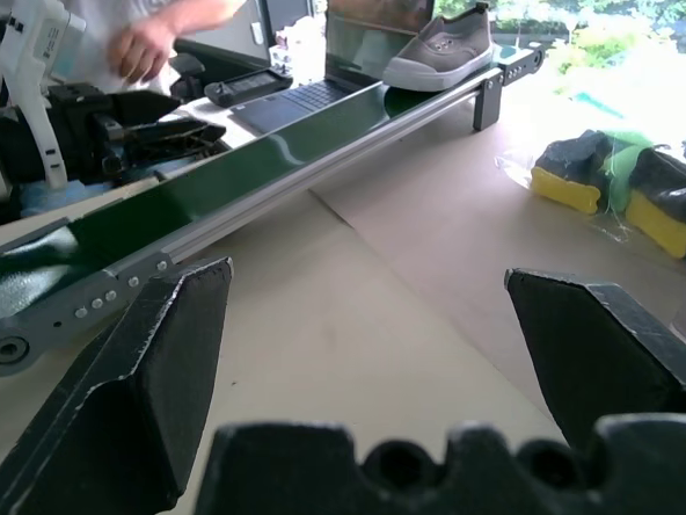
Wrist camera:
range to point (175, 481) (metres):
0.07
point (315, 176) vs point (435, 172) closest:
point (315, 176)
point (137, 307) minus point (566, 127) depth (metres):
-0.50
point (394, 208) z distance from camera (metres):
0.46
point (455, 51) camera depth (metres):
0.51
